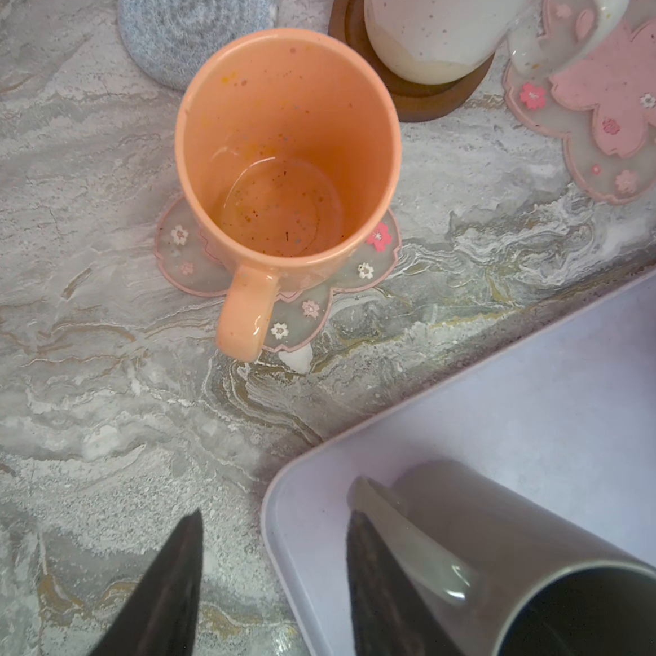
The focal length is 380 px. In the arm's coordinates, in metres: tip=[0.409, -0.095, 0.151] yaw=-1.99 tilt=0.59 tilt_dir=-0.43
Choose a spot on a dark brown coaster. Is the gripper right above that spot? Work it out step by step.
Dark brown coaster: pixel (423, 102)
Going straight down, the gripper lands at: (270, 434)
Offset right in the image ≈ 0.100 m
Offset up in the image ≈ 0.195 m
Image right, in the arm's axes = (cos(yaw), sin(yaw)) = (cos(-1.99), sin(-1.99)) = (-0.407, -0.913)
Image up, in the arm's axes = (-sin(yaw), cos(yaw)) = (0.913, -0.407)
Move = offset right × image right + offset up × image up = 0.100 × (-0.407, -0.913) + 0.195 × (0.913, -0.407) = (0.137, -0.171) m
Target = tip + move = (0.409, -0.095) + (0.137, -0.171) = (0.546, -0.266) m
Length of the move = √(0.137² + (-0.171)²) = 0.219 m
Lined up (within 0.02 m)? 0.219 ≥ 0.02, so no
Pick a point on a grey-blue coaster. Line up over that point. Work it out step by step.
Grey-blue coaster: pixel (175, 20)
Going straight down, the gripper lands at: (270, 434)
Offset right in the image ≈ -0.060 m
Offset up in the image ≈ 0.250 m
Image right, in the arm's axes = (cos(yaw), sin(yaw)) = (cos(-1.99), sin(-1.99)) = (-0.407, -0.913)
Image up, in the arm's axes = (-sin(yaw), cos(yaw)) = (0.913, -0.407)
Move = offset right × image right + offset up × image up = -0.060 × (-0.407, -0.913) + 0.250 × (0.913, -0.407) = (0.253, -0.047) m
Target = tip + move = (0.409, -0.095) + (0.253, -0.047) = (0.662, -0.142) m
Length of the move = √(0.253² + (-0.047)²) = 0.257 m
Lined up before moving (within 0.02 m)? 0.257 ≥ 0.02, so no
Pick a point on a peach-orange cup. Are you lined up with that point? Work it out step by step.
Peach-orange cup: pixel (288, 100)
Going straight down, the gripper lands at: (270, 434)
Offset right in the image ≈ 0.010 m
Offset up in the image ≈ 0.164 m
Image right, in the arm's axes = (cos(yaw), sin(yaw)) = (cos(-1.99), sin(-1.99)) = (-0.407, -0.913)
Image up, in the arm's axes = (-sin(yaw), cos(yaw)) = (0.913, -0.407)
Move = offset right × image right + offset up × image up = 0.010 × (-0.407, -0.913) + 0.164 × (0.913, -0.407) = (0.146, -0.076) m
Target = tip + move = (0.409, -0.095) + (0.146, -0.076) = (0.555, -0.171) m
Length of the move = √(0.146² + (-0.076)²) = 0.165 m
Lined up (within 0.02 m)? 0.165 ≥ 0.02, so no
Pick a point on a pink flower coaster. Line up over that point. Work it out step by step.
Pink flower coaster: pixel (638, 109)
Going straight down, the gripper lands at: (270, 434)
Offset right in the image ≈ 0.246 m
Offset up in the image ≈ 0.195 m
Image right, in the arm's axes = (cos(yaw), sin(yaw)) = (cos(-1.99), sin(-1.99)) = (-0.407, -0.913)
Image up, in the arm's axes = (-sin(yaw), cos(yaw)) = (0.913, -0.407)
Move = offset right × image right + offset up × image up = 0.246 × (-0.407, -0.913) + 0.195 × (0.913, -0.407) = (0.078, -0.304) m
Target = tip + move = (0.409, -0.095) + (0.078, -0.304) = (0.487, -0.399) m
Length of the move = √(0.078² + (-0.304)²) = 0.314 m
Lined up before moving (within 0.02 m)? 0.314 ≥ 0.02, so no
